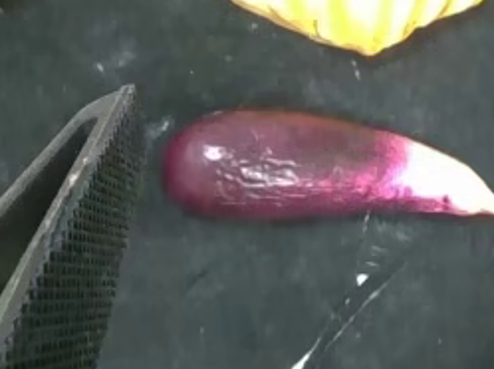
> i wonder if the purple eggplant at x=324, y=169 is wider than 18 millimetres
Yes
